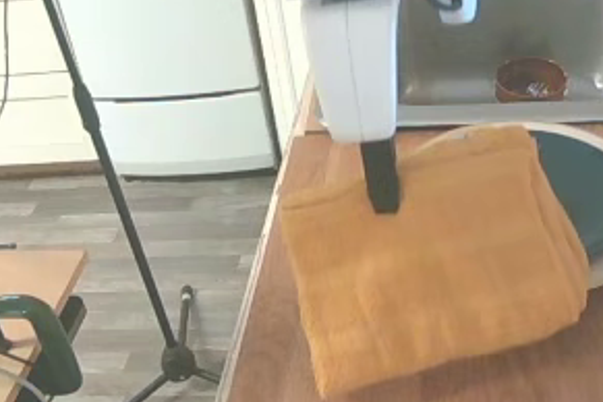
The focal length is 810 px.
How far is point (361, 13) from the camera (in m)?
0.42
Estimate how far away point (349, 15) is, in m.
0.42
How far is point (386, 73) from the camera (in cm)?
42.5
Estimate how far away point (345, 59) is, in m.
0.42
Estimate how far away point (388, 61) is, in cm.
42.3
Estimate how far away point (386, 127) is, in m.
0.44
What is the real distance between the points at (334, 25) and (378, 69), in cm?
3.2
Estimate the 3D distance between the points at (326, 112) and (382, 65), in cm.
4.0
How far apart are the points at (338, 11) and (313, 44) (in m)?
0.02
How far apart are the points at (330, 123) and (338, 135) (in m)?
0.01
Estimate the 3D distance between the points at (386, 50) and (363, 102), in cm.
3.1
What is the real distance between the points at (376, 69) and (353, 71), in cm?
1.2
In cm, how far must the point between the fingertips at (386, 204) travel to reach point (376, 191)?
2.0
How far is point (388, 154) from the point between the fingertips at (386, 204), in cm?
5.0
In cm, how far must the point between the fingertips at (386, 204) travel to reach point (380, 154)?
5.0
